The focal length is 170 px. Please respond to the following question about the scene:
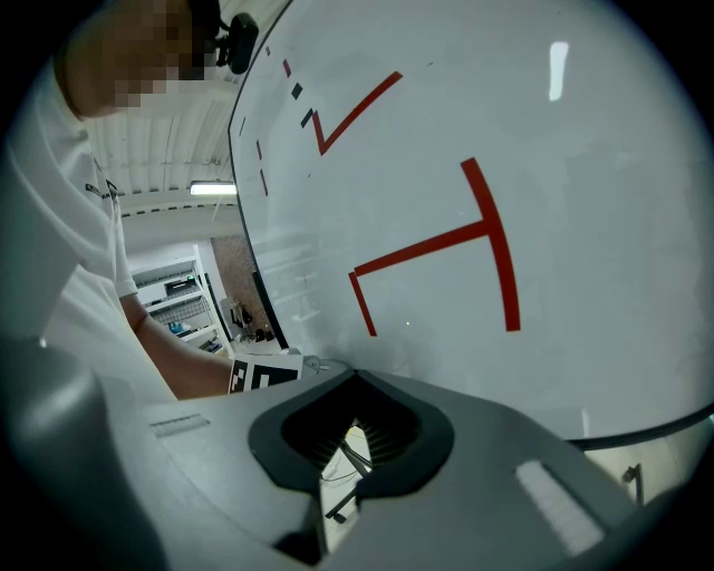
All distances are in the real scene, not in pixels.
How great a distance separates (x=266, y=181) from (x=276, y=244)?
0.128 m

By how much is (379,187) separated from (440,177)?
0.172ft

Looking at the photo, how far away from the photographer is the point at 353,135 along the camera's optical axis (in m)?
0.131

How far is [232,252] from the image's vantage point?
13.816ft

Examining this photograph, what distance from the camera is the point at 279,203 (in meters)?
0.258

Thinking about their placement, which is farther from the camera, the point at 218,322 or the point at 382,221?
the point at 218,322

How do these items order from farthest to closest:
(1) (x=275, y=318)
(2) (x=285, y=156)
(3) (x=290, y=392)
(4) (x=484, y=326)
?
(1) (x=275, y=318) > (2) (x=285, y=156) > (4) (x=484, y=326) > (3) (x=290, y=392)

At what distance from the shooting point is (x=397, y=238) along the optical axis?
0.139 m

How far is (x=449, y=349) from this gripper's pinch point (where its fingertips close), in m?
0.093

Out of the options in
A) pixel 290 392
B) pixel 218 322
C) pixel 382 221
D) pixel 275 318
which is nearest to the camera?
pixel 290 392

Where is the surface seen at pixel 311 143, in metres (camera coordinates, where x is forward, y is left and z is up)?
(0.168, 0.057, 0.175)

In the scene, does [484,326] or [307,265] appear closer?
[484,326]

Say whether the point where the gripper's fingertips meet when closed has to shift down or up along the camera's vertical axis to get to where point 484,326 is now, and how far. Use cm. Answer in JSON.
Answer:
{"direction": "up", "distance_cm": 2.2}

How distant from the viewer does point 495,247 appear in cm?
9.1

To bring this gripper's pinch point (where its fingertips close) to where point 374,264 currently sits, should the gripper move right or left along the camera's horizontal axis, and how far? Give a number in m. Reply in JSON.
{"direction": "right", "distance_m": 0.023}

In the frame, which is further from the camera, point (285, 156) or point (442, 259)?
point (285, 156)

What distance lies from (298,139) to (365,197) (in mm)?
151

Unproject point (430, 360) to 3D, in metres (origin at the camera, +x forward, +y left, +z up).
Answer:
(0.153, -0.072, -0.076)

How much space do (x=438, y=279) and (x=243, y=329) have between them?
622.4 cm

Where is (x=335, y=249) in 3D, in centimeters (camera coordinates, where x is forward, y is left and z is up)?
(19.6, 2.7, 4.3)

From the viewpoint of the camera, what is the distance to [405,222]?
130 mm

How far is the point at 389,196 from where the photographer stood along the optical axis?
0.131 metres

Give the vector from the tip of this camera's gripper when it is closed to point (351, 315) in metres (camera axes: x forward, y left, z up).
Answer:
(0.107, 0.001, 0.015)

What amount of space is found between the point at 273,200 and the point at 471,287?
323 mm

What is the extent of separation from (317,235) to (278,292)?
0.228 m

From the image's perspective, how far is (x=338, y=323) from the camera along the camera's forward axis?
24.1 centimetres

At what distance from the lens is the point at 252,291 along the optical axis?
4442 millimetres
